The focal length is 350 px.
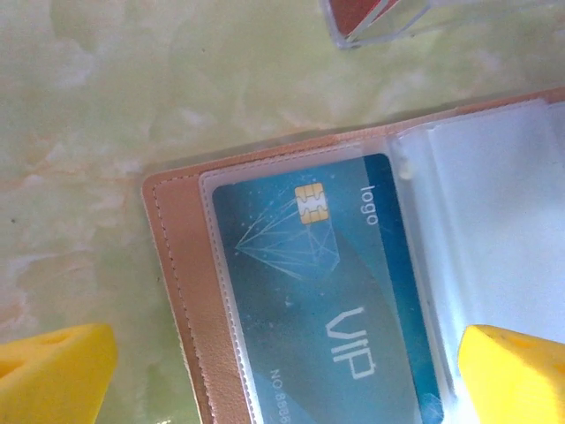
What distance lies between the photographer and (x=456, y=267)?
110 mm

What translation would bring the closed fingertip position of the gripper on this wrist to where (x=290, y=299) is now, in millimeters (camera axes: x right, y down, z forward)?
(1, -4, 5)

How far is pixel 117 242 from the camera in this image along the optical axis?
0.334 feet

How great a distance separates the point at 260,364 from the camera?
0.326 feet

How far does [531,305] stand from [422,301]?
0.041 m

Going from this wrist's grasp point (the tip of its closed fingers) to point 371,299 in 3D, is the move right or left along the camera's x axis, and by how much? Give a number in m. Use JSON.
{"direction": "right", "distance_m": 0.025}

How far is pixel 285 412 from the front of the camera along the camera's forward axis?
100 millimetres

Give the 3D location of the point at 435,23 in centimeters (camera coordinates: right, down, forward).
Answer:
(5.3, -6.5, 11.9)

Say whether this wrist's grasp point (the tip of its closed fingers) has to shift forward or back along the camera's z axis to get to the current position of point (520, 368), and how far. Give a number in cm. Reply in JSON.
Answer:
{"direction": "back", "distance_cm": 2.5}

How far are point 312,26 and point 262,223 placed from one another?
0.067 meters

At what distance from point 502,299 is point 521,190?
0.037m

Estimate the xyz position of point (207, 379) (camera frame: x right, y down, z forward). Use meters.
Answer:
(-0.022, 0.048, 0.099)

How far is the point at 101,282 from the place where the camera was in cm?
10.1

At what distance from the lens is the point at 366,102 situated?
11.5 cm

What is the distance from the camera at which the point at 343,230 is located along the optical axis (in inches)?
4.05

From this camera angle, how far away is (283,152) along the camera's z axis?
104 millimetres

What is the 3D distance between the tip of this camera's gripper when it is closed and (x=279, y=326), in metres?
0.006

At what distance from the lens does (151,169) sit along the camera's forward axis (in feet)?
0.341

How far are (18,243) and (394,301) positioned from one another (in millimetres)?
111

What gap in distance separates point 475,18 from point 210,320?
0.135 meters

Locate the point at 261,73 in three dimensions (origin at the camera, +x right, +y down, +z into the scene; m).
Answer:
(-0.007, -0.044, 0.110)
